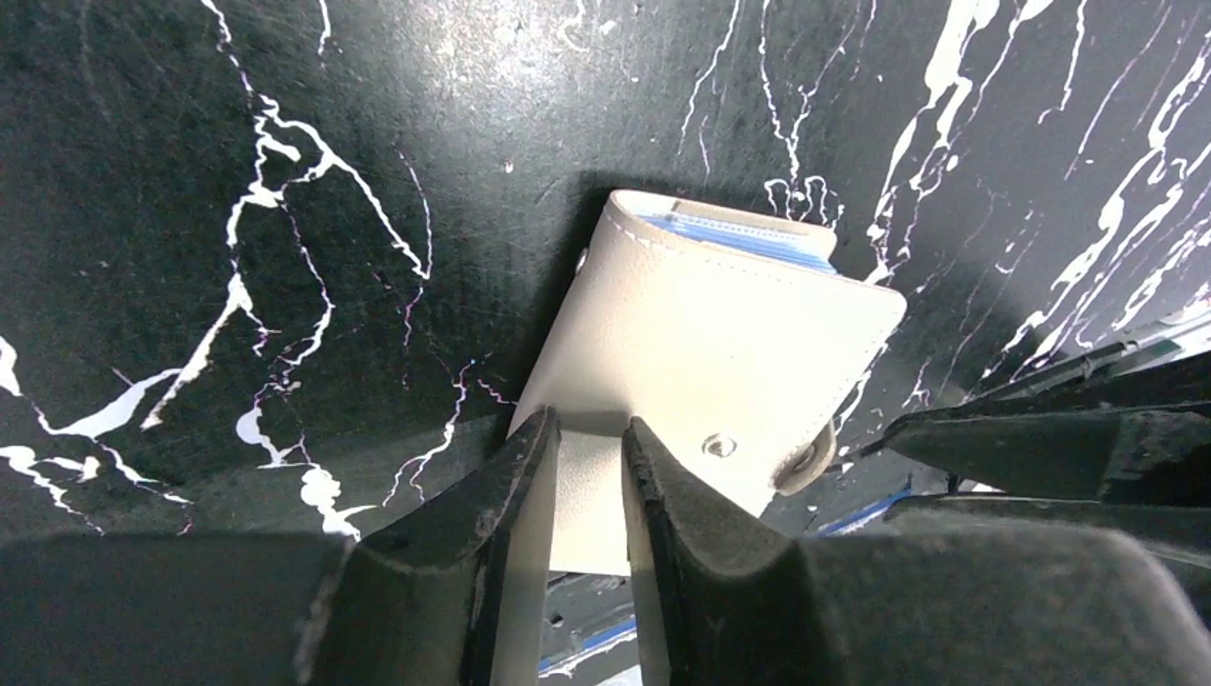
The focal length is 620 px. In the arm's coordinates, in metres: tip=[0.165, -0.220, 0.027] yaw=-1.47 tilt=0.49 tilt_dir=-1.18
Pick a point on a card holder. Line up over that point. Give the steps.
Card holder: pixel (717, 339)
Where the gripper would land: (584, 422)
Offset right in the picture ≈ 0.025 m
Offset up in the picture ≈ 0.027 m
Picture right, in the arm's axes = (cos(yaw), sin(yaw)) = (cos(-1.47), sin(-1.47)) = (0.101, -0.995)
Picture up, in the arm's axes = (-sin(yaw), cos(yaw)) = (0.995, 0.101)
Move = offset right × picture right + offset up × picture up = 0.025 × (0.101, -0.995) + 0.027 × (0.995, 0.101) = (0.029, -0.022) m
New position = tip + move = (0.165, -0.220) + (0.029, -0.022) = (0.194, -0.242) m
Distance to move = √(0.029² + (-0.022)²) = 0.036 m
Lined up before the move (within 0.02 m)? 0.036 ≥ 0.02, so no
